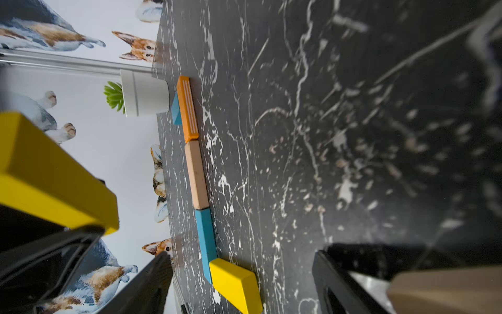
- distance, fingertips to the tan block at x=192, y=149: 16 centimetres
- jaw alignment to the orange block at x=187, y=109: left by 8 centimetres / up by 4 centimetres
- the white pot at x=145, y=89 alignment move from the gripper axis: left by 21 centimetres / up by 4 centimetres
